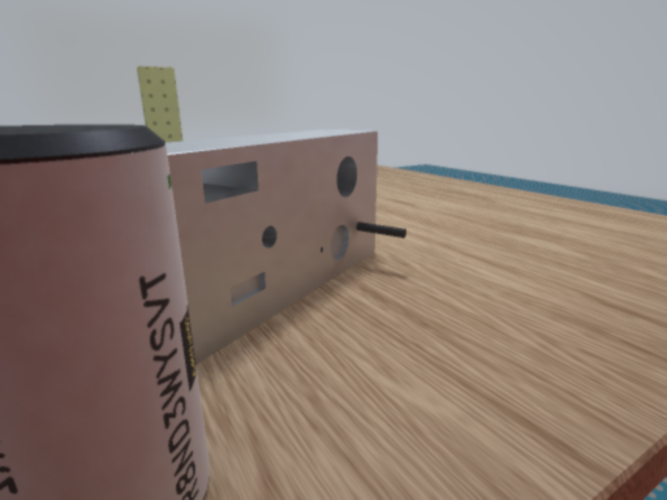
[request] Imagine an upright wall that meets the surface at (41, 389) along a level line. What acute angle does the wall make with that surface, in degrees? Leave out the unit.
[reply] 0
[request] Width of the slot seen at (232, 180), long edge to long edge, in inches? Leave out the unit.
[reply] 0.6
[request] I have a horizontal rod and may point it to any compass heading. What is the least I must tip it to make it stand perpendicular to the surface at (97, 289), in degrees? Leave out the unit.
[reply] 0
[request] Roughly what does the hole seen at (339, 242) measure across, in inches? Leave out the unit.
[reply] 1.1
